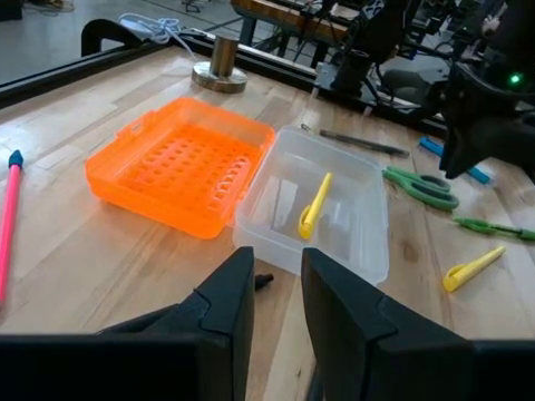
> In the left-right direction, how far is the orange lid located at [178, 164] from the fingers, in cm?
Left by 8.8 centimeters.
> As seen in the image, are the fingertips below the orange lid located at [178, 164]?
Yes.
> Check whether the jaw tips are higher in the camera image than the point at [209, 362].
Yes.
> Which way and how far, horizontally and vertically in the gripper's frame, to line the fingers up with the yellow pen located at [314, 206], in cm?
Right by 5.6 centimeters; down by 7.5 centimeters.
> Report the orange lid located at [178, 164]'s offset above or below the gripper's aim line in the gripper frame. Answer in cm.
Down by 3.8 centimeters.
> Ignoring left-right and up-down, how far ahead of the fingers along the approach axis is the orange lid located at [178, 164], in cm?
28.5 centimeters.
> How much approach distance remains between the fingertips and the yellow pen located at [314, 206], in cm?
25.3 centimeters.
